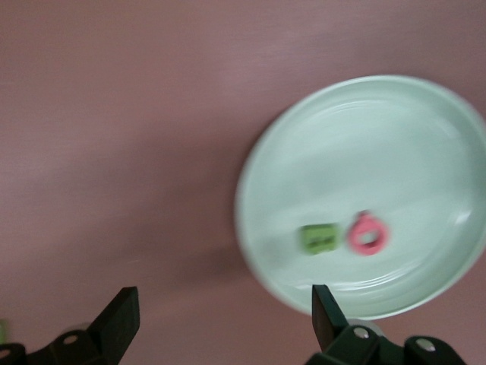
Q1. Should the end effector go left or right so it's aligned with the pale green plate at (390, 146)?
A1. Easy: right.

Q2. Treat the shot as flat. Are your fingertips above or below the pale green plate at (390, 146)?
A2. In the shot, the fingertips are below the pale green plate at (390, 146).

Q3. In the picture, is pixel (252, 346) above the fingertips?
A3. No.

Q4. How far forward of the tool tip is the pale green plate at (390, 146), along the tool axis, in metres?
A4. 0.077 m.

